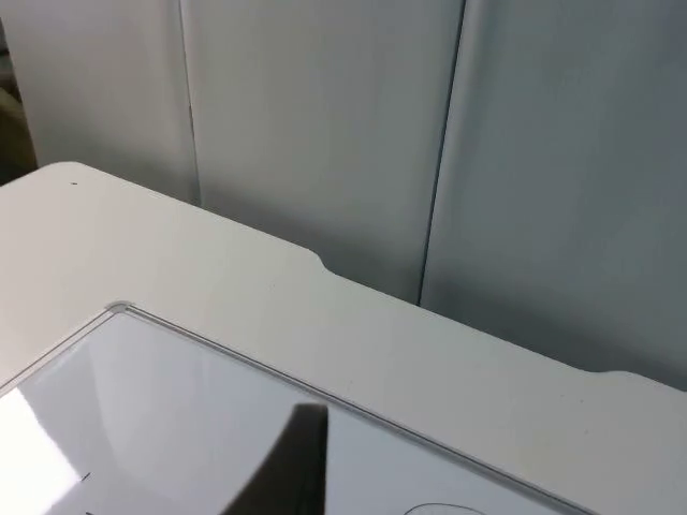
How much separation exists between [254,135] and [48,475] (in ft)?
1.686

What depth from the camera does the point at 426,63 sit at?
0.715 meters

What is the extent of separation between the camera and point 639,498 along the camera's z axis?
60.4cm

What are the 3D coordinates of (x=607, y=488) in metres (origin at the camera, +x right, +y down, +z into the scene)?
(0.244, 0.196, 0.611)

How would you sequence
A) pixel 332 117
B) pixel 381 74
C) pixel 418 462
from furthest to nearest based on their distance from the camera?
pixel 332 117 > pixel 381 74 > pixel 418 462

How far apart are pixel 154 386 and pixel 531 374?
0.408 meters

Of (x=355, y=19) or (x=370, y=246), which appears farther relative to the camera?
(x=370, y=246)

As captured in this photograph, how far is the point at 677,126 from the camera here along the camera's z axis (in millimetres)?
620

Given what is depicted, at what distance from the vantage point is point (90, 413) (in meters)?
0.642

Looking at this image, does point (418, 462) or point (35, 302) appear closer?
point (418, 462)

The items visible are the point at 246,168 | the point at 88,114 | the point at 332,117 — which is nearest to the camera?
the point at 332,117

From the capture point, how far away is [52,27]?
100.4cm

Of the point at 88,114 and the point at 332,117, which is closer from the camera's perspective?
the point at 332,117

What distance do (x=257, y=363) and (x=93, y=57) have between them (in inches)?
22.89

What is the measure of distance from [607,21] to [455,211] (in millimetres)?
267

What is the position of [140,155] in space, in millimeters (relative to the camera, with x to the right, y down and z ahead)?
(-328, -197, 1065)

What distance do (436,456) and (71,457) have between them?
0.335 meters

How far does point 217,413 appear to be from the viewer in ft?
2.132

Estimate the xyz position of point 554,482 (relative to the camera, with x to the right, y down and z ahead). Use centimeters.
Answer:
(19.7, 19.1, 61.3)

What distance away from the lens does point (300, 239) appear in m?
0.968

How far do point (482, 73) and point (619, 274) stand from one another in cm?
26.7

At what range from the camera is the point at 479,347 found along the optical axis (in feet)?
2.511

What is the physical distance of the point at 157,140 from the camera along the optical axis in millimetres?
1023
